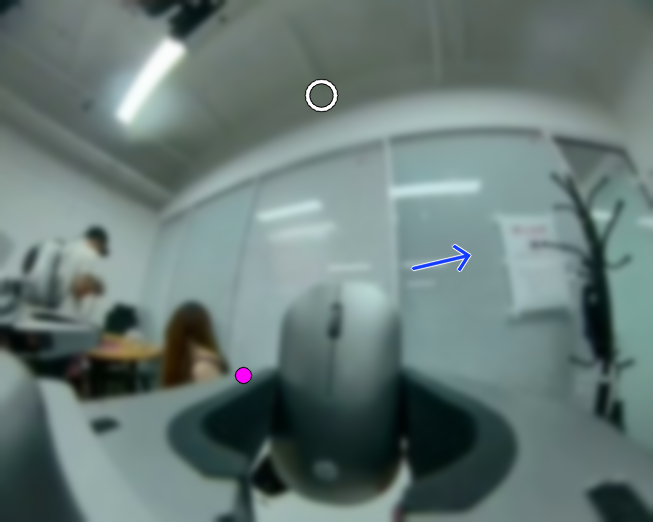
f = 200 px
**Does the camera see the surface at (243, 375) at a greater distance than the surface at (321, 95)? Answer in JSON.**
{"answer": false}

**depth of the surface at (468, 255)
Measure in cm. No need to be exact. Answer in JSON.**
{"answer_cm": 75}

